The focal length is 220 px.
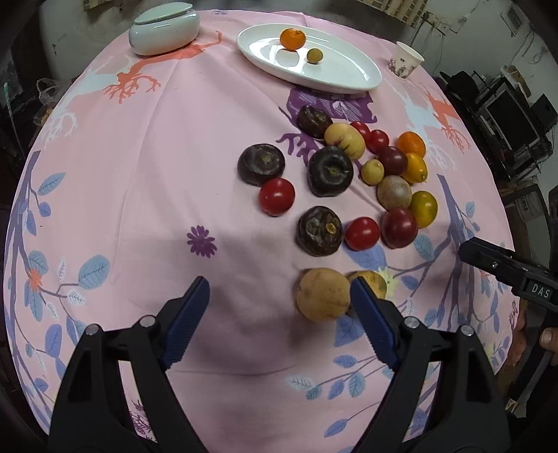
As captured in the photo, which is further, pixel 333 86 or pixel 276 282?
pixel 333 86

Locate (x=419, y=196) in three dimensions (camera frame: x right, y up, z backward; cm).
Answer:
(15.5, 2.8, -20.0)

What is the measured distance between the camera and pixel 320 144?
8.72 inches

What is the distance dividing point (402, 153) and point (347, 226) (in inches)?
4.44

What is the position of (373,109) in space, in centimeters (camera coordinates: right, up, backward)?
(15.1, 17.9, -28.3)

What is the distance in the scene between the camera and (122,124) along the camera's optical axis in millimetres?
184

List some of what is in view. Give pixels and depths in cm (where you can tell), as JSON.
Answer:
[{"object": "lidded pale green jar", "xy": [163, 29]}, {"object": "paper cup", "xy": [404, 59], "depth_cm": 30.0}, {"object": "white oval plate", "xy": [348, 75], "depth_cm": 30.1}, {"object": "small tan fruit", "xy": [314, 56], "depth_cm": 27.7}]

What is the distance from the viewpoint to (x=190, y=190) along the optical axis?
179 mm

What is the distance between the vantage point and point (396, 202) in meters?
0.199

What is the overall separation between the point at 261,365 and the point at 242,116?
248 mm

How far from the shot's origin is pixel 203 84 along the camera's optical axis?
229 millimetres

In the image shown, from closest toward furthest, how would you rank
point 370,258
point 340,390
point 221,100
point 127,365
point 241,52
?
point 127,365 < point 340,390 < point 370,258 < point 221,100 < point 241,52

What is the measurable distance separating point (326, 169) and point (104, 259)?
0.714ft

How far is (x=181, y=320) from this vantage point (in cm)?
7.5

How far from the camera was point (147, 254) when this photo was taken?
0.497 ft

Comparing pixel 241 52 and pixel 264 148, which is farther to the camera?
pixel 241 52

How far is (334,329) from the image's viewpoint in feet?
0.529

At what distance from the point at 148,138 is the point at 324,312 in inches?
9.19
